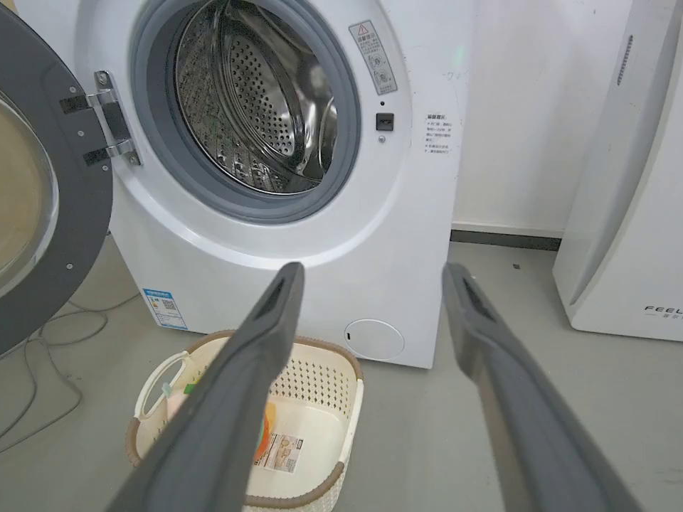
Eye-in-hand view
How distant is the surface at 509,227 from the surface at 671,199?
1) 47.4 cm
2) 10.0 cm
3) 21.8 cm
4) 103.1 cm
1
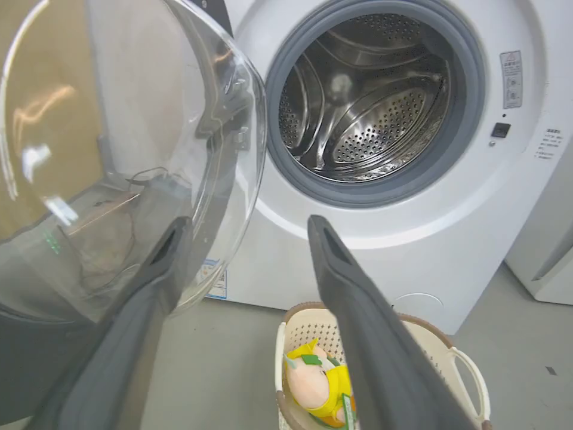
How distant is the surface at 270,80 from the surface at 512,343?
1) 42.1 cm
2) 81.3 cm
2
